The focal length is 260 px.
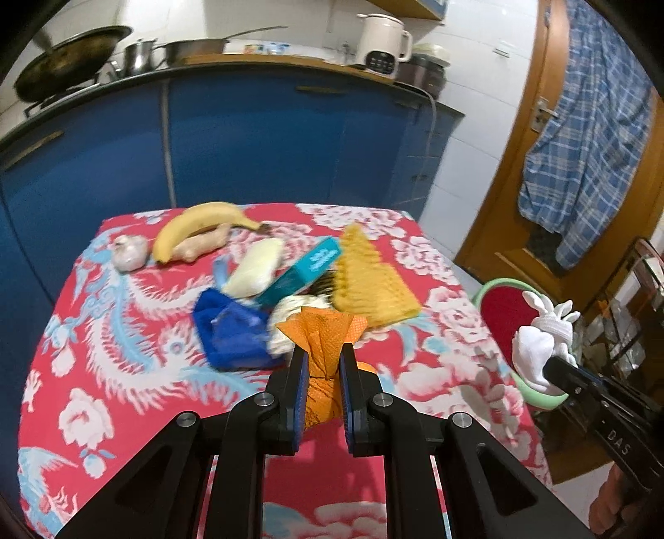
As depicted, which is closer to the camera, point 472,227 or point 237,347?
point 237,347

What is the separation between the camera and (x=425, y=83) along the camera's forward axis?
0.84 m

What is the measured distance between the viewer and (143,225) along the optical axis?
326mm

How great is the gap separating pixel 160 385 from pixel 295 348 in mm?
154

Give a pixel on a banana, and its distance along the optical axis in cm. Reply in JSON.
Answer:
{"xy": [199, 223], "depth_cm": 30.9}

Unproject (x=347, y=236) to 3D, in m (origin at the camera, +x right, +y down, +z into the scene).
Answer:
(0.019, -0.042, 0.222)

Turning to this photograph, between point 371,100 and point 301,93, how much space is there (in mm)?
255

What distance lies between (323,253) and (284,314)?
55mm

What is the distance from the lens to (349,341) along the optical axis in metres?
0.12

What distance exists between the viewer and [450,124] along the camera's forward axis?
38.20 inches

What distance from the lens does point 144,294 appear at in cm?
23.6

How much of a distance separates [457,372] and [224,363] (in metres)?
0.22

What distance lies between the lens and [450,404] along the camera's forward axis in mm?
201

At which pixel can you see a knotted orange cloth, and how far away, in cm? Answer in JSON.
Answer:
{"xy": [321, 343], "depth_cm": 11.6}

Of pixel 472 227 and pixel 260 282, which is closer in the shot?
pixel 260 282

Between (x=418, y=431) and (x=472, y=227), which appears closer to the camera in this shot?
(x=418, y=431)

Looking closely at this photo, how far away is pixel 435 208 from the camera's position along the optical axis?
1.31 m

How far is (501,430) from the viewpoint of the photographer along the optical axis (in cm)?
18.0

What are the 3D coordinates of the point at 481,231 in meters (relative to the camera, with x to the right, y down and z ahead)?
(0.798, -0.268, 1.129)
